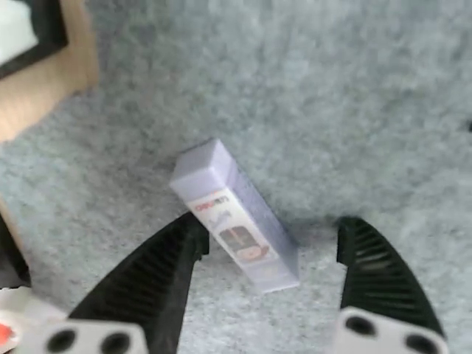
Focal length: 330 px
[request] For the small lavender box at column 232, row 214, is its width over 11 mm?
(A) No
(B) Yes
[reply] B
